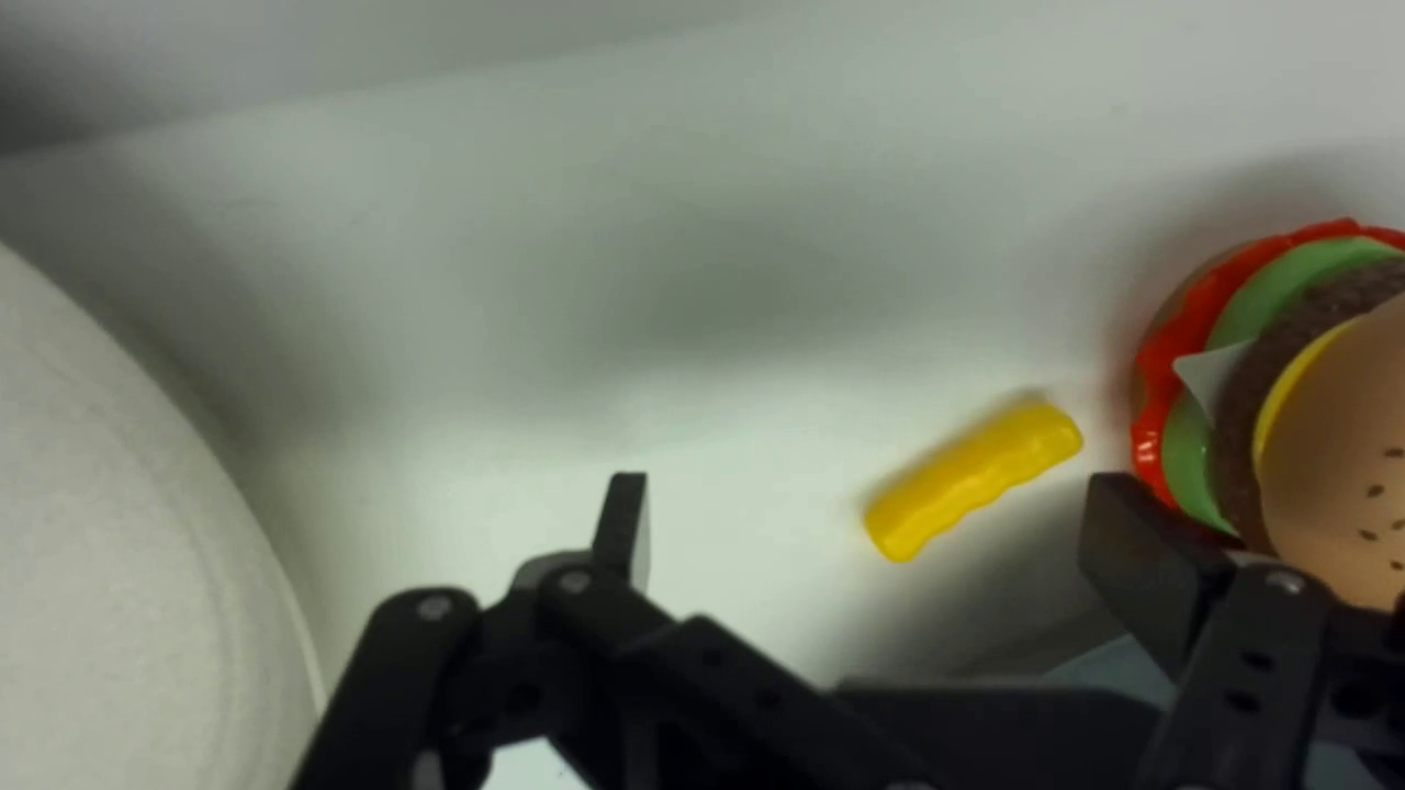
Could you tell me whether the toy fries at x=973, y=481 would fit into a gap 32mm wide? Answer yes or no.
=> Yes
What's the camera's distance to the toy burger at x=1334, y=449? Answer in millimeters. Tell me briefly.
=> The toy burger at x=1334, y=449 lies at roughly 140mm from the camera.
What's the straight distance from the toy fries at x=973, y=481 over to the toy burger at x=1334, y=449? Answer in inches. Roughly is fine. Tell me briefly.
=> Straight-line distance, the toy fries at x=973, y=481 to the toy burger at x=1334, y=449: 3in.
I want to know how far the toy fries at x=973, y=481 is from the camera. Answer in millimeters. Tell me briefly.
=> The distance between the lens and the toy fries at x=973, y=481 is 189mm.
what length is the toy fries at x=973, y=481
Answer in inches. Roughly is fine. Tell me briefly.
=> Based on the photo, the length of the toy fries at x=973, y=481 is estimated at 2in.
